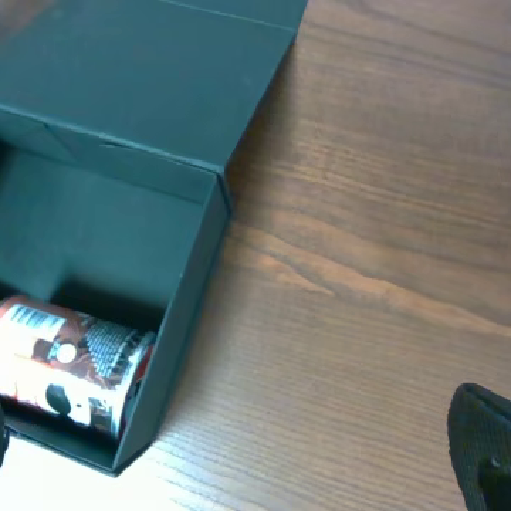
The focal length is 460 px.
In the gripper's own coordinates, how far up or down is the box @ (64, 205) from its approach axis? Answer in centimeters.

down by 4.5

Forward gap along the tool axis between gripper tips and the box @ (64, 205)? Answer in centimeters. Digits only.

27.3

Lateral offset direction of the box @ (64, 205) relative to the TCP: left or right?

left

